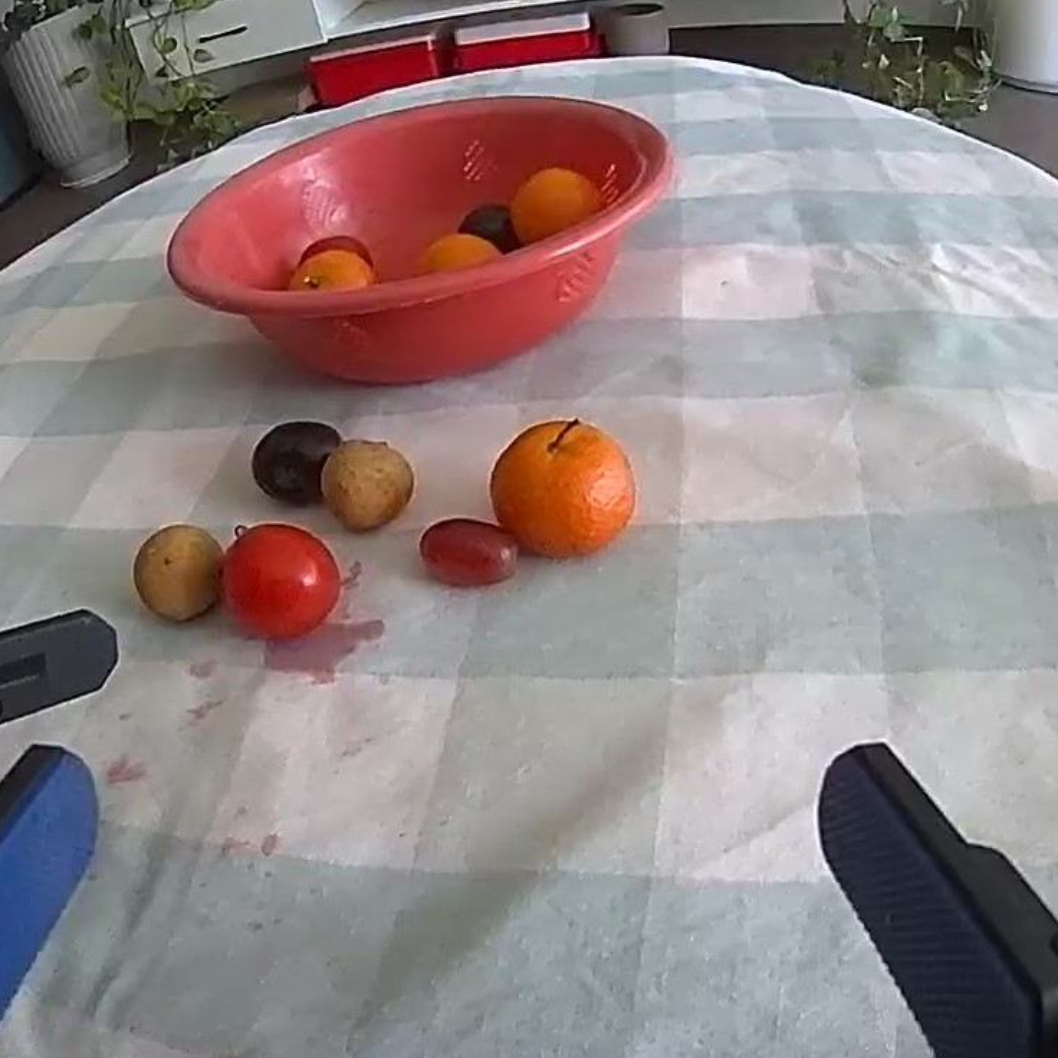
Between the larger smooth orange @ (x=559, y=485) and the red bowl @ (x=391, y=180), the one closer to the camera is the larger smooth orange.
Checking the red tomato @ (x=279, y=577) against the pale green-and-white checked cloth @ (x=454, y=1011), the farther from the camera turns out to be the red tomato.
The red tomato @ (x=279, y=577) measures 3.3 cm across.
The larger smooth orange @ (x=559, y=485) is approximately 3.8 cm in width.
